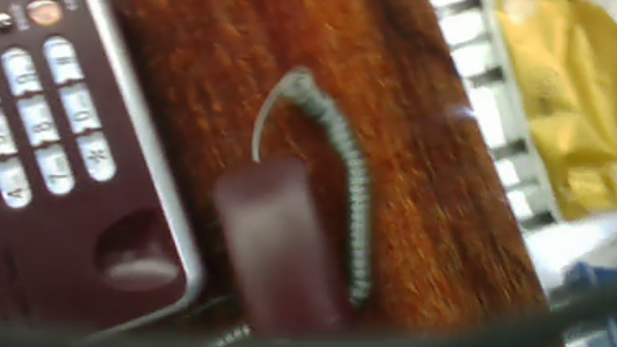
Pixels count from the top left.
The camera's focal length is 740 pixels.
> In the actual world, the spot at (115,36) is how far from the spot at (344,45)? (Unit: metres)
About 0.111 m.
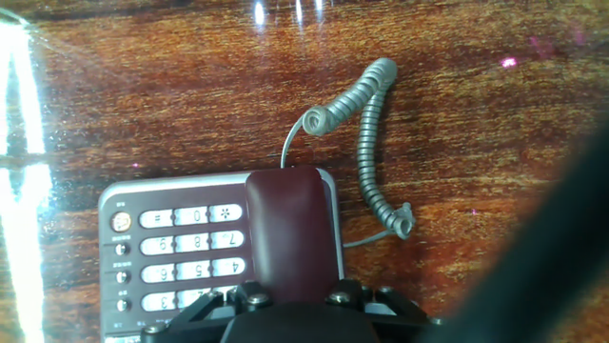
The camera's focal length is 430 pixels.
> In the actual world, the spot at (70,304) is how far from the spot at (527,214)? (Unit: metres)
About 0.356 m.
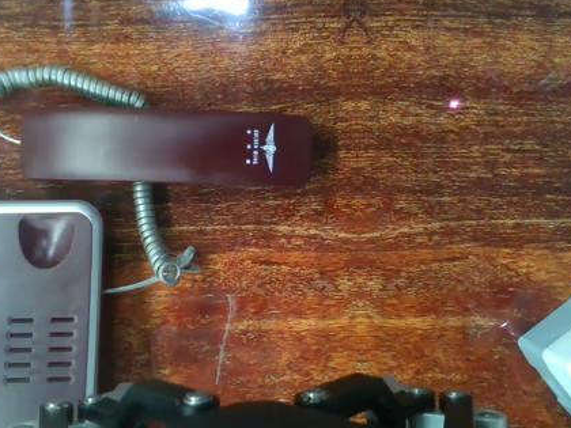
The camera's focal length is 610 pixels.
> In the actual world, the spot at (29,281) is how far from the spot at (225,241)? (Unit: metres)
About 0.127 m.
